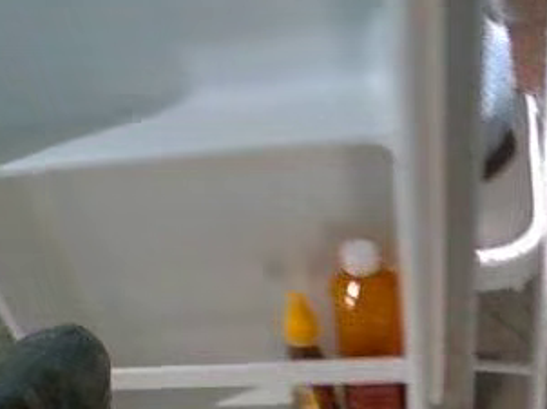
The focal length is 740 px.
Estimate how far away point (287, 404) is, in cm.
72.8
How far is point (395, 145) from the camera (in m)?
0.48
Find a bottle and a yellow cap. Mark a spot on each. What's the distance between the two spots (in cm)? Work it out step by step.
Bottle: pixel (368, 312), depth ≈ 61.7 cm
Yellow cap: pixel (299, 315), depth ≈ 64.8 cm
Gap in the image plane ≈ 5.7 cm
Depth gap = 64.8 − 61.7 = 3.1 cm
Straight-line distance = √(gap in the image plane² + depth gap²) = √(5.7² + 3.1²) = 6.5 cm
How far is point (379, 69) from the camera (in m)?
0.48
